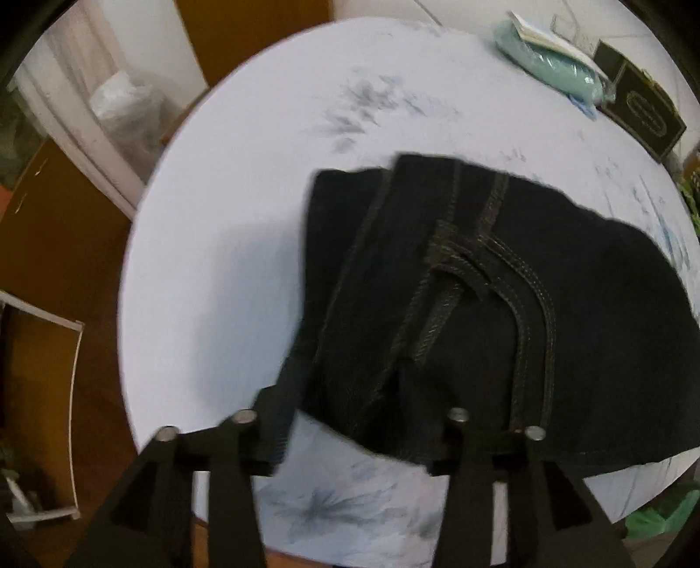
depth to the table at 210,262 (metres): 0.178
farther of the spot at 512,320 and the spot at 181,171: spot at 181,171
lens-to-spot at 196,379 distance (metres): 0.153
